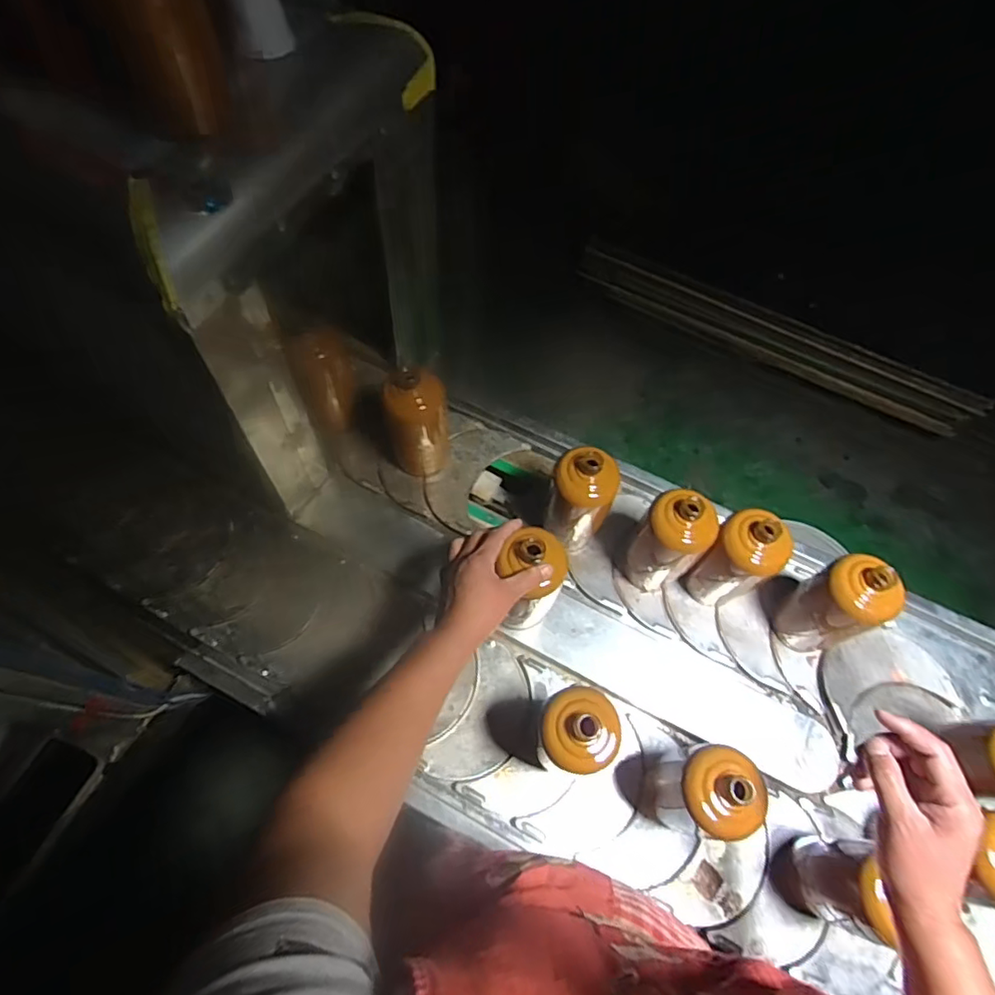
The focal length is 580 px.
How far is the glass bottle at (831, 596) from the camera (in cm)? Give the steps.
Endpoints: (771, 627), (899, 575)
True span ≈ 17.1 cm
Span in pixels = √((899 - 771)² + (627 - 575)²) = 138 px
Distance = focal length × true span / span in pixels = 580 × 17.1 / 138 = 71.9 cm
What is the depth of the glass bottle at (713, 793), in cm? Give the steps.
Endpoints: (643, 793), (768, 793)
True span ≈ 13.2 cm
Span in pixels = 768 - 643 = 125 px
Distance = focal length × true span / span in pixels = 580 × 13.2 / 125 = 61.2 cm
